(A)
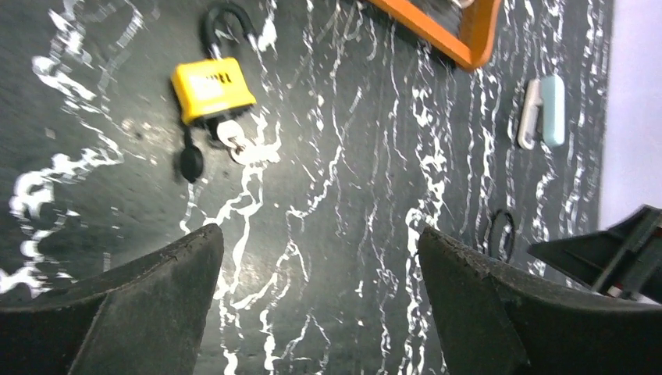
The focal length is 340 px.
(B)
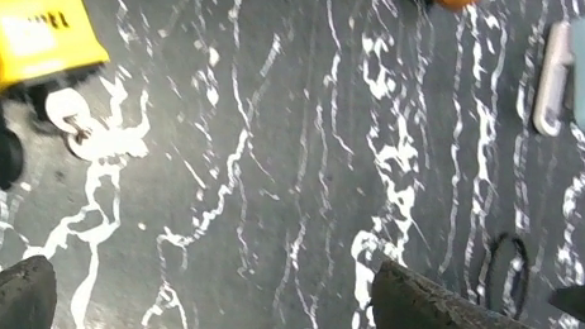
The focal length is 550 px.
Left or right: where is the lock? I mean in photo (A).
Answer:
Left
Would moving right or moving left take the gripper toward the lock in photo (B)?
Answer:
Left
